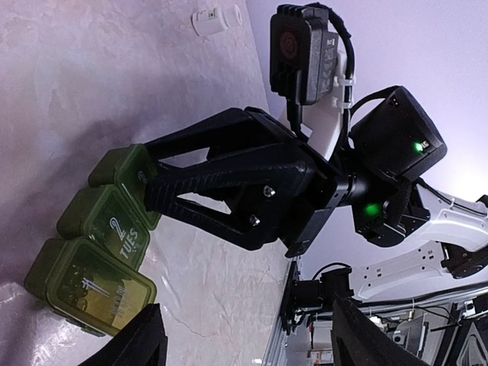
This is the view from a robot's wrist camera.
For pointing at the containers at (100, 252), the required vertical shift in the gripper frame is up.
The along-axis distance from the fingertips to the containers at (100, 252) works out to 0.8 centimetres.
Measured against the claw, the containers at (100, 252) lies left.
